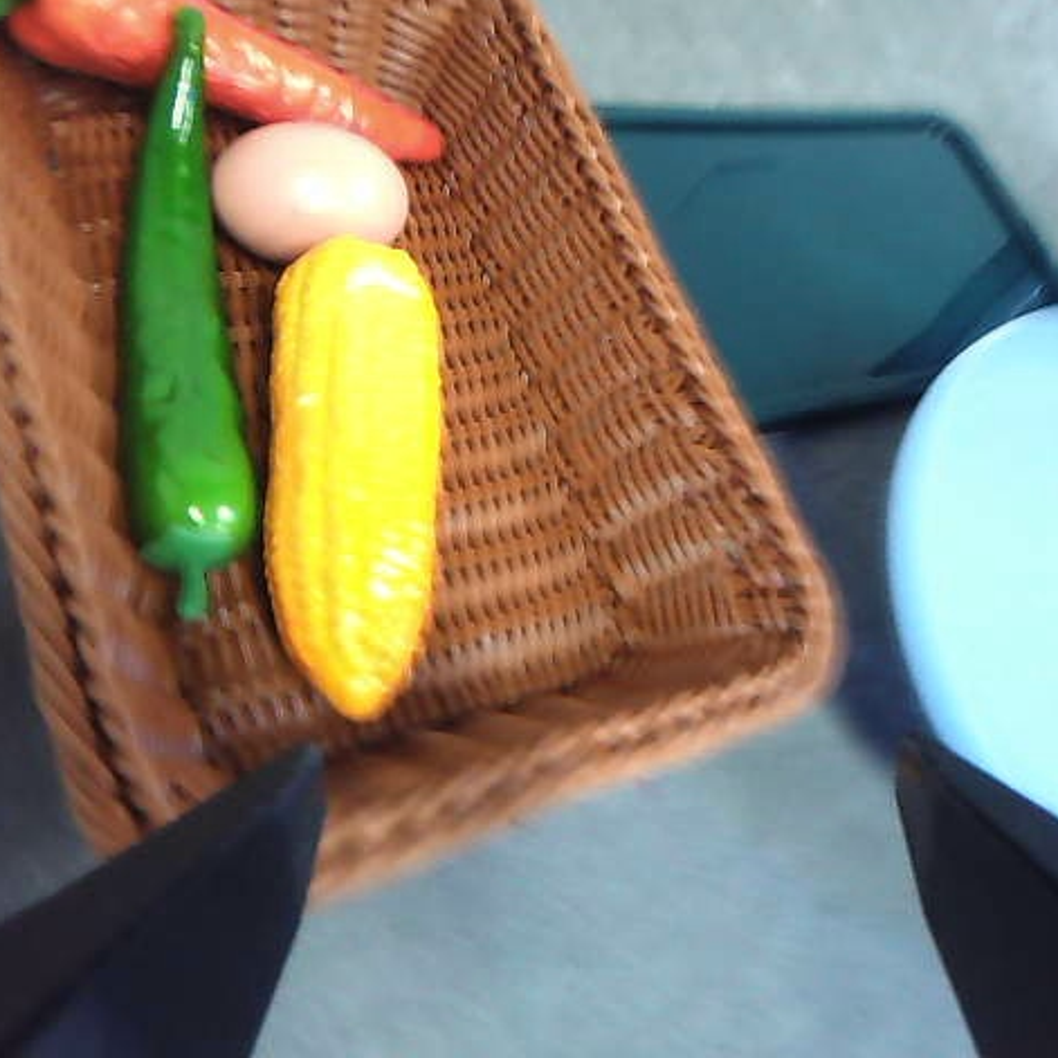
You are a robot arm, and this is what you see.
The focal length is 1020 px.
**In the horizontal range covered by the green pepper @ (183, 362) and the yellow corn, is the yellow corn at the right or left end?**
Right.

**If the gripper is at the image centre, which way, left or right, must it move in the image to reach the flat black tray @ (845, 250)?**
Right.

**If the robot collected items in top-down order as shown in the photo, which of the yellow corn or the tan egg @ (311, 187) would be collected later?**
The yellow corn.

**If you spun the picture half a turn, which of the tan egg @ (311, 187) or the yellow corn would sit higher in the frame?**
The yellow corn.

